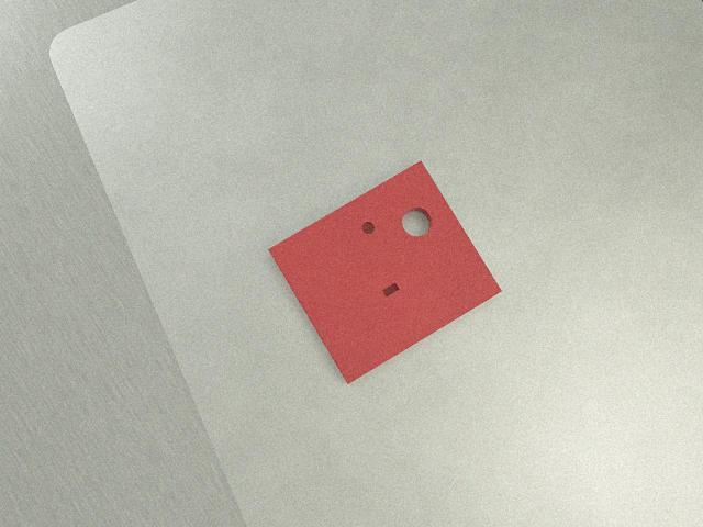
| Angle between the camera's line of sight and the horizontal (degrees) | 82° |
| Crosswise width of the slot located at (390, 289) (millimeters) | 4 mm |
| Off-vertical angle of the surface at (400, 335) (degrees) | 90° |
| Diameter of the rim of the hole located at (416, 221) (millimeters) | 17 mm |
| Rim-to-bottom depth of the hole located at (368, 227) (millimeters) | 5 mm |
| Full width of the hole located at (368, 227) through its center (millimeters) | 7 mm |
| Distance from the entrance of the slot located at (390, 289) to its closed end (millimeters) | 6 mm |
